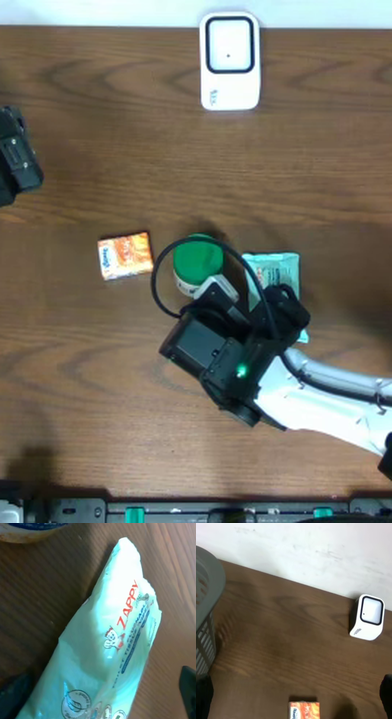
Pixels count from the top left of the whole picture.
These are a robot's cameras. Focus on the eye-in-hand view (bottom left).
Which way should you move, and how far in each direction, so you point directly at the mint-green wipes pack at (112, 642)? Reply in plain English. 7 mm to the right and 18 mm up, then it's aligned.
How far forward until the jaws are level with the mint-green wipes pack at (112, 642)? Reply in plain English. Roughly 14 mm.
